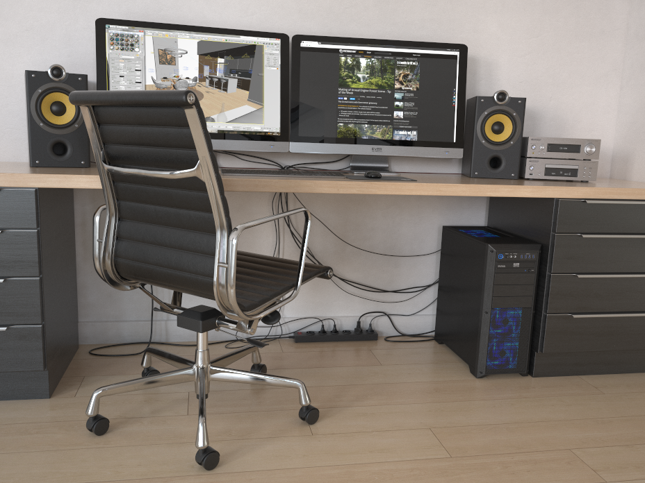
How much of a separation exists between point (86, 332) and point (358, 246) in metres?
1.21

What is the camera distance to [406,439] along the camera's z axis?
186 cm

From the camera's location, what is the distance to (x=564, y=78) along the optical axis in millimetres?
2781

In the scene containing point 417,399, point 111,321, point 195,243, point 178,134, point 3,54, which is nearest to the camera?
point 178,134

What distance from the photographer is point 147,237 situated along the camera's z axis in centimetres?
180

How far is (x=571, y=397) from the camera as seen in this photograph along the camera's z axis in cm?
221

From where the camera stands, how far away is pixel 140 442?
1.79 metres

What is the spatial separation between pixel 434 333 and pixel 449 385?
598 millimetres

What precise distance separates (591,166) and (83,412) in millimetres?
2101

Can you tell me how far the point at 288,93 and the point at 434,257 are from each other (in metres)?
0.99

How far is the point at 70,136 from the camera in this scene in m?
2.19

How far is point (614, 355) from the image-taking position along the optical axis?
8.01ft

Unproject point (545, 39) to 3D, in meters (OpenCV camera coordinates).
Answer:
(0.99, -0.89, 2.73)

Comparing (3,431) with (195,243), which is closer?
(195,243)

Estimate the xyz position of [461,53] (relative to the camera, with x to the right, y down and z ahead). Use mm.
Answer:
(566, -767, 2511)

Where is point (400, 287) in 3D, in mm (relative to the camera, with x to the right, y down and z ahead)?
(357, 211, 2811)

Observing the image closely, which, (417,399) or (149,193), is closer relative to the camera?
(149,193)

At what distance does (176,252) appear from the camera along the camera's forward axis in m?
1.73

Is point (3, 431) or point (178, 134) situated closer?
point (178, 134)

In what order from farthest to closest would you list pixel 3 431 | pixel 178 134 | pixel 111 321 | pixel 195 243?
pixel 111 321 → pixel 3 431 → pixel 195 243 → pixel 178 134

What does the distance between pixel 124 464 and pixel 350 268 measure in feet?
4.46

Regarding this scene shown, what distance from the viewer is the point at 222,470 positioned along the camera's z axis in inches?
65.0

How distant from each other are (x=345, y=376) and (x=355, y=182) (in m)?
0.76
